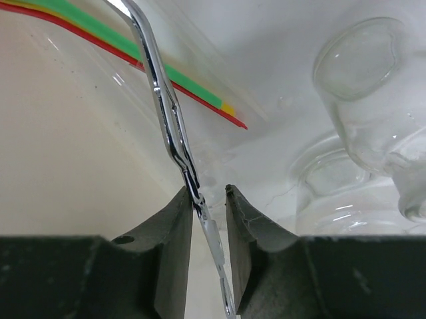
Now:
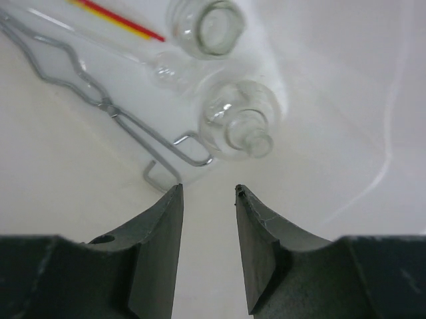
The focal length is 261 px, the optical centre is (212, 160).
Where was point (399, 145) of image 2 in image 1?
out of view
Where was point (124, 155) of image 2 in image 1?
hidden
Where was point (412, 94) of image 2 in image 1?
out of view
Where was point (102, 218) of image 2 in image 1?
hidden
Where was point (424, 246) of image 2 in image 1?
on the gripper
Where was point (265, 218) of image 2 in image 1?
on the gripper
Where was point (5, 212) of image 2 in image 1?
[32, 216]
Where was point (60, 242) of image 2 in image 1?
on the gripper
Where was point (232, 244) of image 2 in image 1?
hidden
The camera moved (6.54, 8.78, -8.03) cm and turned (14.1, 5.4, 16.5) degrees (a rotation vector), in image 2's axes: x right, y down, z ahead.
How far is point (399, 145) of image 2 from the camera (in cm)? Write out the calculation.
Same point in image 1: out of view, so can't triangulate
Depth ≈ 40.7 cm
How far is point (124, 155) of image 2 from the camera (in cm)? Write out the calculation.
Same point in image 1: hidden, so can't triangulate
Depth ≈ 27.1 cm
